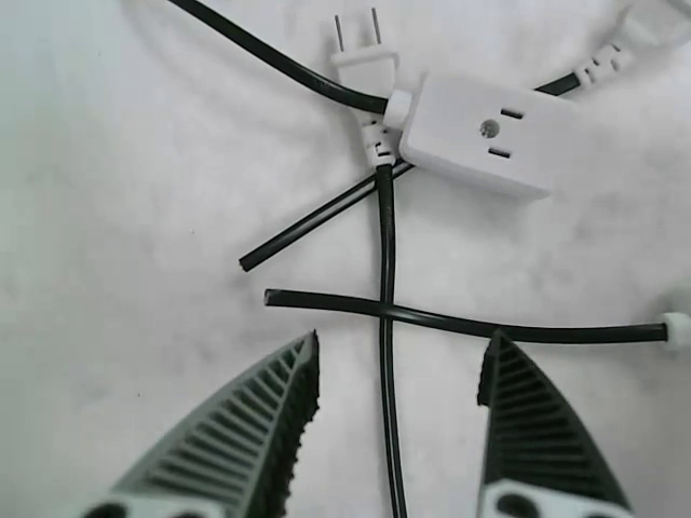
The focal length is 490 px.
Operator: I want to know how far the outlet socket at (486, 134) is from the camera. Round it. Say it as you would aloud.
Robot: Thirteen centimetres
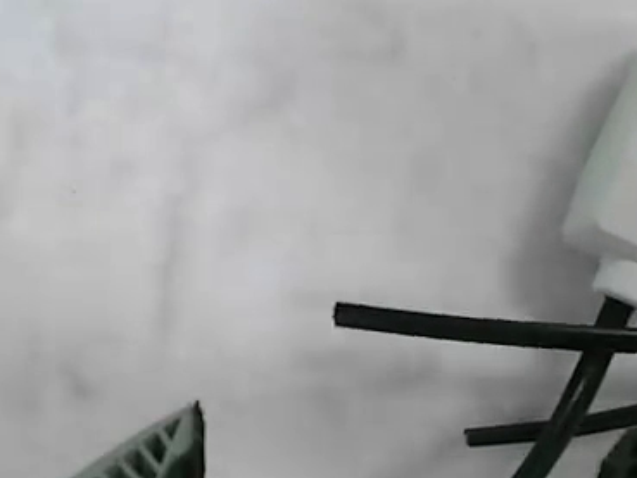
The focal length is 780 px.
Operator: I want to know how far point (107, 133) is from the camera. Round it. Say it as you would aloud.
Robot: Fifteen centimetres
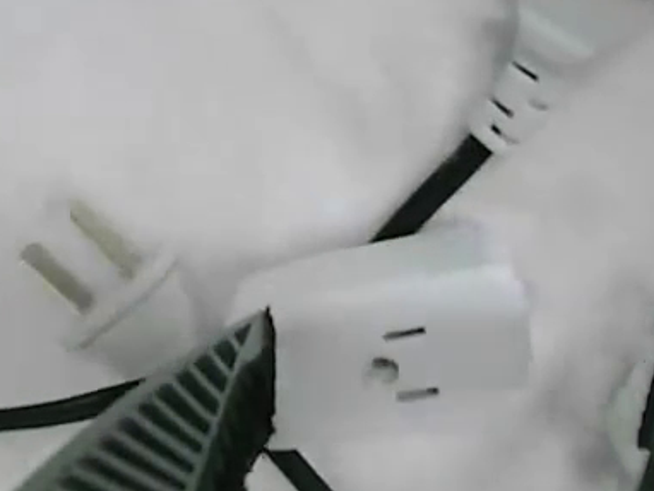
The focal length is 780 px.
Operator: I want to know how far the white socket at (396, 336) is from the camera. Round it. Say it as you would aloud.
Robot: Twelve centimetres
